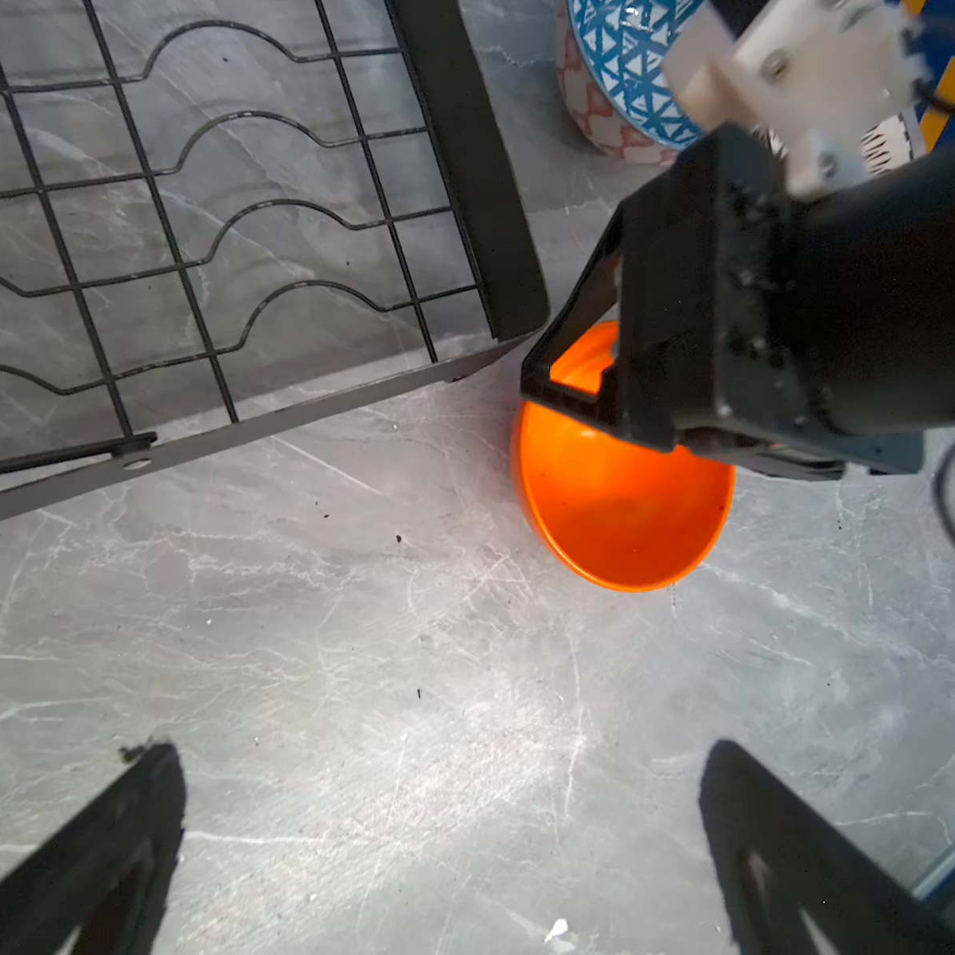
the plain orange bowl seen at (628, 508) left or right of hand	right
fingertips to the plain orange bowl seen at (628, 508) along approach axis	6.8 inches
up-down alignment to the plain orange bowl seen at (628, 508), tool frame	down: 2.0 inches
